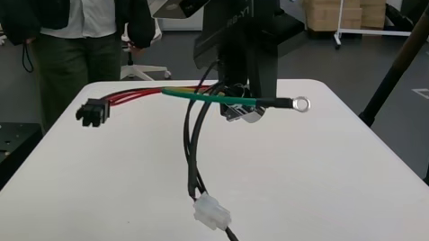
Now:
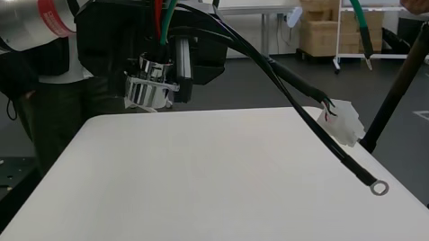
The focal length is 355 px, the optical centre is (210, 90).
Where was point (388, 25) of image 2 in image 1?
[391, 1]
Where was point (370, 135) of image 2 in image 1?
[369, 109]
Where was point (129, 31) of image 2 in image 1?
moved
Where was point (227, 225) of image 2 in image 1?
[224, 192]
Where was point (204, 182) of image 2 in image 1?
[202, 151]
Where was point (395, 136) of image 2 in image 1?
[392, 112]
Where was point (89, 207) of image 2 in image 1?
[85, 171]
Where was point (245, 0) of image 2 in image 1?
out of view
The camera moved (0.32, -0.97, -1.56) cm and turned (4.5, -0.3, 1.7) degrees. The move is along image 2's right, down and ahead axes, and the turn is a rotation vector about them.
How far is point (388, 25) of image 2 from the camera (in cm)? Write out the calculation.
Match in image 1: (391, 1)
Lens distortion: small
With the camera's turn undone = (391, 1) rotated by (-4.5, 0.3, -1.7) degrees = (388, 25)
Shift in x = 388 - 388 = 0 px, too small to triangulate
Depth by eye ≈ 502.7 cm
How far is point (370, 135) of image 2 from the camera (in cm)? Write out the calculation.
Match in image 1: (369, 109)
Lens distortion: small
With the camera's turn undone = (369, 109) rotated by (-4.5, 0.3, -1.7) degrees = (373, 132)
Shift in x = 373 - 370 = 3 px, too small to triangulate
Depth by eye ≈ 115.2 cm
